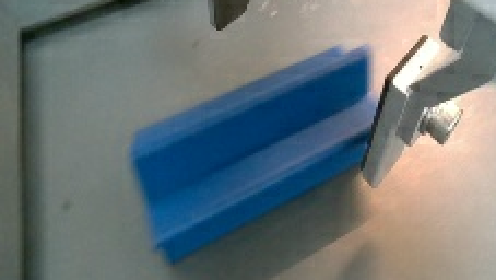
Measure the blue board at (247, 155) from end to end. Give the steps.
Real span ≈ 9.7 cm
Opposite edges: (148, 200), (371, 101)
Apparent span = sqrt((371 - 148)^2 + (200 - 101)^2) = 244 px
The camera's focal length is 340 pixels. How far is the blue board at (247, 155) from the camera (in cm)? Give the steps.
Depth = focal length * real span / apparent span = 340 * 9.7 / 244 = 13.5 cm
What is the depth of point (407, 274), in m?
0.140
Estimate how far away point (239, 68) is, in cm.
20.1
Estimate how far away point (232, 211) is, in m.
0.128
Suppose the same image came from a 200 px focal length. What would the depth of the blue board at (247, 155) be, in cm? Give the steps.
Depth = focal length * real span / apparent span = 200 * 9.7 / 244 = 8.0 cm
